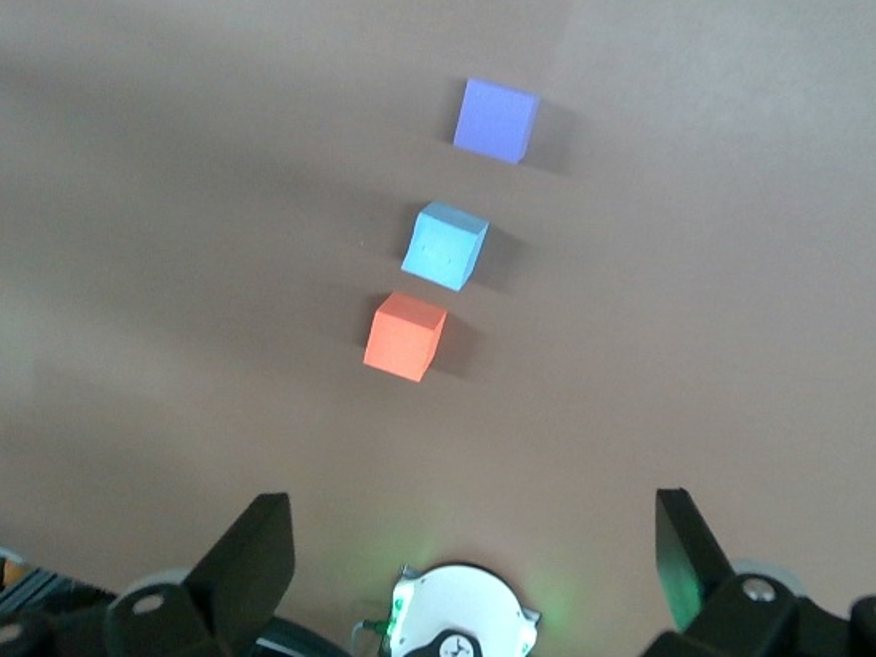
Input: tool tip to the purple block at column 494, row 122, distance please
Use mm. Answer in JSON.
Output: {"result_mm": 430}
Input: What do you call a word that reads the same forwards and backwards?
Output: A palindrome
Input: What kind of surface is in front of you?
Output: It is a plain, smooth, greyish-brown surface.
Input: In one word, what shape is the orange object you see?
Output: Cube
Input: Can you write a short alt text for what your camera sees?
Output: Three coloured blocks sit in a diagonal row on a plain surface, with dark gripper fingers at the bottom corners.
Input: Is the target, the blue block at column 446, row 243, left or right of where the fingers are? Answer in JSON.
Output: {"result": "left"}
